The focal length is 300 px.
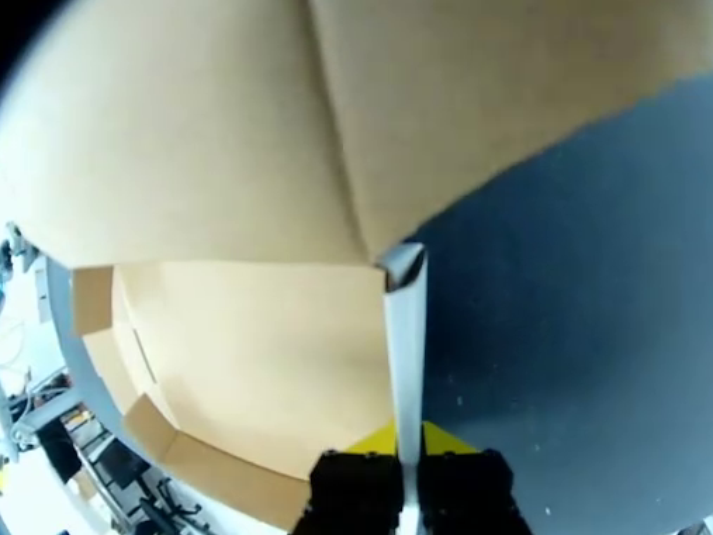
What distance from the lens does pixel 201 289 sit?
119mm

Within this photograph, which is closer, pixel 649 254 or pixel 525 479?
pixel 649 254

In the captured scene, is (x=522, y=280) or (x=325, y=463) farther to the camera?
(x=522, y=280)

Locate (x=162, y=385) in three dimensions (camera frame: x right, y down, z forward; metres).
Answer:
(-0.141, 0.073, 0.162)

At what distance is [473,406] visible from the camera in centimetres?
11.0

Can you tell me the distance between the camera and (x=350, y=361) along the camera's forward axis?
10.4 centimetres

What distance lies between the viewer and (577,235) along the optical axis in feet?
0.300

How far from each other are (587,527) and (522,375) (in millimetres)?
143

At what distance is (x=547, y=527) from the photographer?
0.319 feet

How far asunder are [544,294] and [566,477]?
105 millimetres

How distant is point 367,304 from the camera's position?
9.7 centimetres

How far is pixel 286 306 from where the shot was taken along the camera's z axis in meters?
0.107

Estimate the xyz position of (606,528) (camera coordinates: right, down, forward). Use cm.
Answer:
(16.2, 17.3, 8.1)

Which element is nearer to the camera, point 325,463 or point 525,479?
point 325,463

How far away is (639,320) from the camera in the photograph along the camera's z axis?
0.082 m

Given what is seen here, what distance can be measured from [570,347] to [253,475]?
19.0cm

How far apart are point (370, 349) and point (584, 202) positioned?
0.102m

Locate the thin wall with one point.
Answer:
(404,330)
